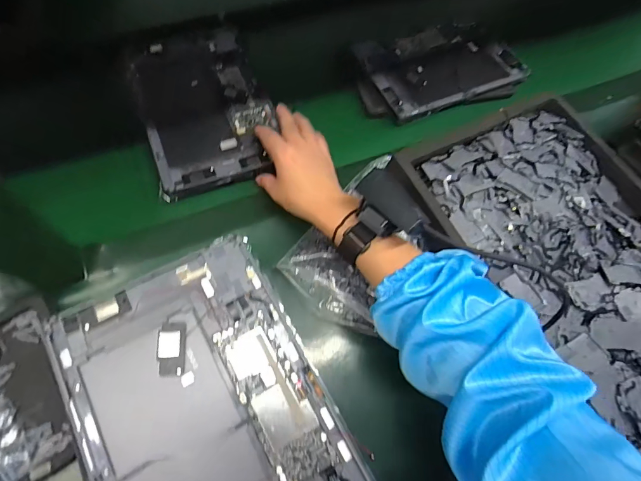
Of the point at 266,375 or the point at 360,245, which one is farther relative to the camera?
the point at 360,245

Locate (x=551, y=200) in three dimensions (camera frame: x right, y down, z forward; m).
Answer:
(0.268, -0.046, 0.445)

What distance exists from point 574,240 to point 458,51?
0.35 meters

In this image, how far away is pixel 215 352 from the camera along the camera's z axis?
0.910 feet

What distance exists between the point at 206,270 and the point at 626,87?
28.96 inches

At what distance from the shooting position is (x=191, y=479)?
0.808 feet

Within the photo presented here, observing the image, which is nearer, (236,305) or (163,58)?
(236,305)

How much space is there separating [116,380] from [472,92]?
590 mm

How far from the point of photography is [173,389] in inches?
10.38

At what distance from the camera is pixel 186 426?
0.26 m

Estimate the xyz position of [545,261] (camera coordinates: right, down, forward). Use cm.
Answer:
(24.2, 2.3, 41.3)

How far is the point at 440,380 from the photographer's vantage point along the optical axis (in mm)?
319

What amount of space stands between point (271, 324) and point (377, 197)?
14.8cm

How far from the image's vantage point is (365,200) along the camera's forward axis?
34.7cm

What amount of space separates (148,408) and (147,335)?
5.3 centimetres

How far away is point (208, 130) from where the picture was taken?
1.507 feet

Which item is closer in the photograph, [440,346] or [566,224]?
[440,346]

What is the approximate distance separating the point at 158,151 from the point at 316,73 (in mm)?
276

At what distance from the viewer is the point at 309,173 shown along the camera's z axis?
38.9 centimetres

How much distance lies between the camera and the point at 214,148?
44.8cm

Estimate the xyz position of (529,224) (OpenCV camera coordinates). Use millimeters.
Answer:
(233, -18, 428)

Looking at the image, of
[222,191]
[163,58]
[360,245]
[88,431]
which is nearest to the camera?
[88,431]

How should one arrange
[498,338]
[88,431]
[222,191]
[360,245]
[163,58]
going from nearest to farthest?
[88,431], [498,338], [360,245], [222,191], [163,58]
